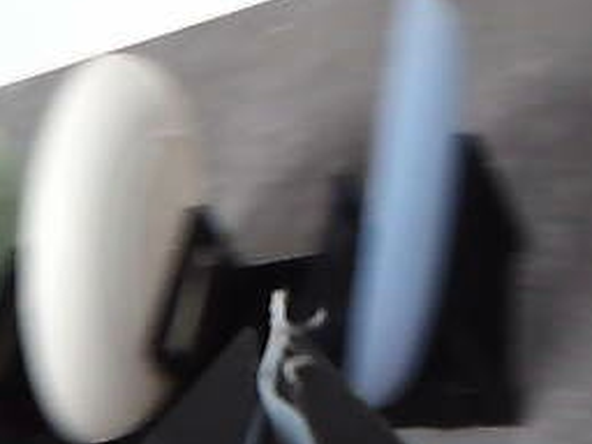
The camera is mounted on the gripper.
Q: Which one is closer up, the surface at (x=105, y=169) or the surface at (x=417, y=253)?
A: The surface at (x=417, y=253).
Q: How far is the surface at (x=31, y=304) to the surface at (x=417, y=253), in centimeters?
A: 16.8cm.
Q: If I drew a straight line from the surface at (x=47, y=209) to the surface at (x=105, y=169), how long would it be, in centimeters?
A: 3.7cm.
